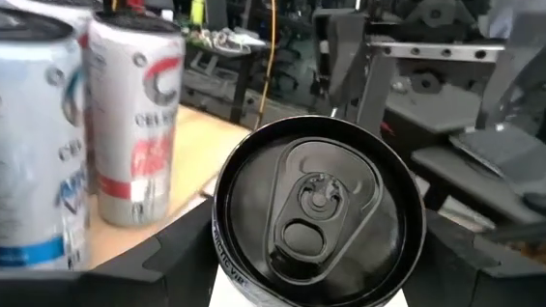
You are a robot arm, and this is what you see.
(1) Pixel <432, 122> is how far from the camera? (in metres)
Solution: 0.755 metres
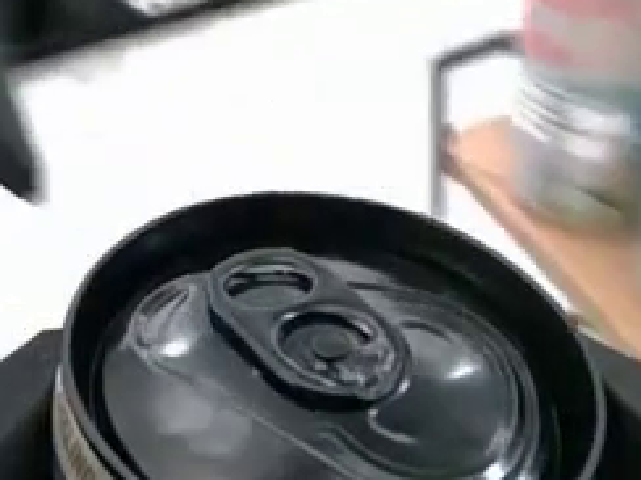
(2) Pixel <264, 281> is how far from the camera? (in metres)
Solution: 0.096 metres
